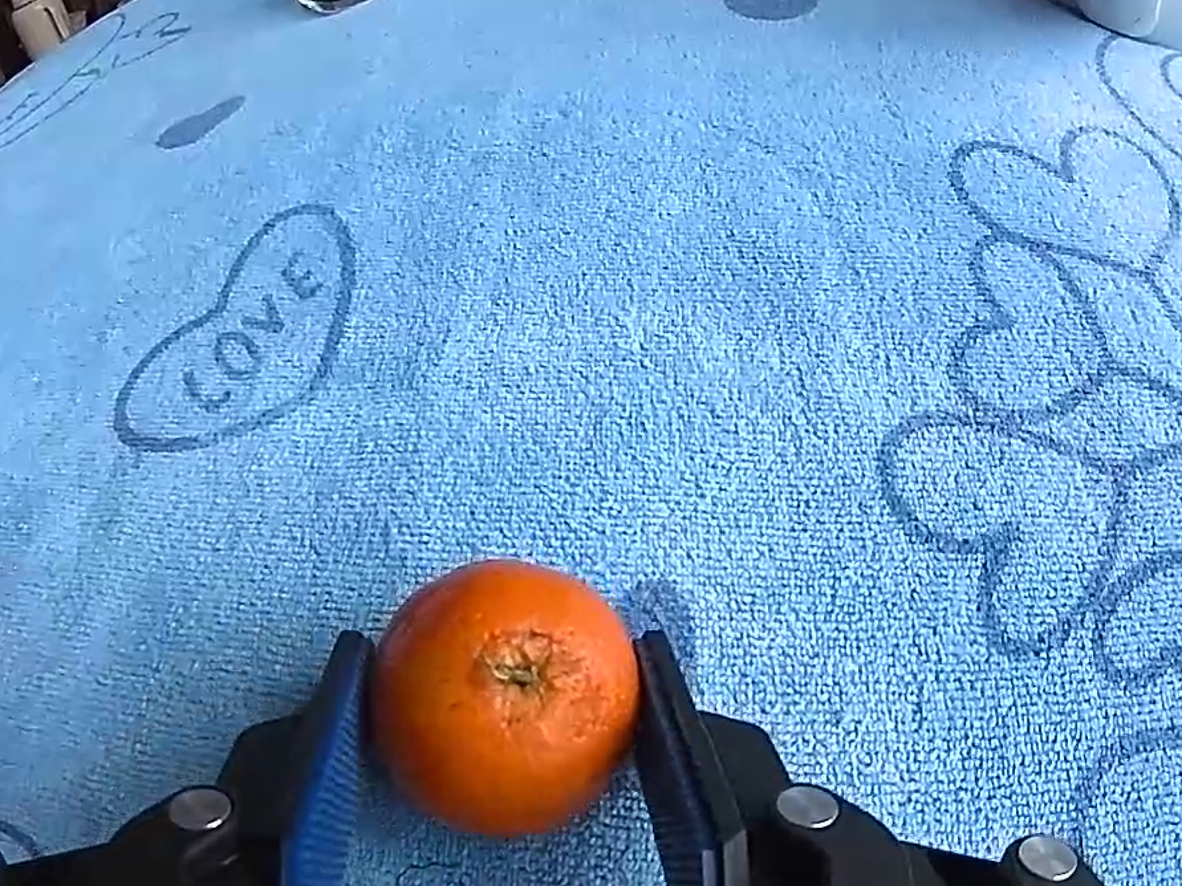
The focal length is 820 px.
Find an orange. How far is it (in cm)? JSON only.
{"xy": [507, 669], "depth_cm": 9.9}
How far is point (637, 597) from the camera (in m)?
0.134
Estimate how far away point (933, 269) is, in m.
0.162
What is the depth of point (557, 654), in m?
0.101
